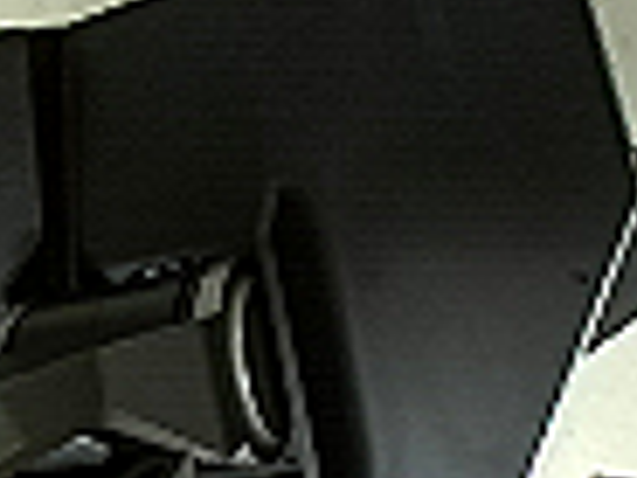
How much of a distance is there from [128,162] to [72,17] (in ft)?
1.325

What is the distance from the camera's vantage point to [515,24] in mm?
393

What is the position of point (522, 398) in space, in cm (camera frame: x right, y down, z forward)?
(12.1, 9.4, 37.8)

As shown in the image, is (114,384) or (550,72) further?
(550,72)

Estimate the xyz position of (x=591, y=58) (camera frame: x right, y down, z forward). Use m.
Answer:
(0.168, -0.112, 0.386)

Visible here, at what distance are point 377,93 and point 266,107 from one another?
0.076 metres

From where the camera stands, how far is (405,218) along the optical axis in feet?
1.311

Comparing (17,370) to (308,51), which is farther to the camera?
(308,51)

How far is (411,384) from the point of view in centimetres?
38.9

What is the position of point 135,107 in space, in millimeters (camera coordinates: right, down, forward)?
(-151, -109, 506)

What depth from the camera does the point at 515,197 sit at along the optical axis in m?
0.390

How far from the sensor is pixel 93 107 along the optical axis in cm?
51.9

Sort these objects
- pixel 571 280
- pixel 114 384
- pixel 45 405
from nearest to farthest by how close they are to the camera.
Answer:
pixel 45 405 → pixel 114 384 → pixel 571 280

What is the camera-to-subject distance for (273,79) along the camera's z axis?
425 millimetres

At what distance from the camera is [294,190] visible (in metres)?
0.413

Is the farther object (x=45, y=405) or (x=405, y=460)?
(x=405, y=460)

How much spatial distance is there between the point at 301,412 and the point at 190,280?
4.20 inches

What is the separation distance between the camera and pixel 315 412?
391 millimetres

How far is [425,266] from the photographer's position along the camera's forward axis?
0.395 metres

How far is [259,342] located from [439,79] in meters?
0.203

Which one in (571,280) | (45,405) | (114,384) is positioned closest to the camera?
(45,405)

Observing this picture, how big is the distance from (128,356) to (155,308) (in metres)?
0.053

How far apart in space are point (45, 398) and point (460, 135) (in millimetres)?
283
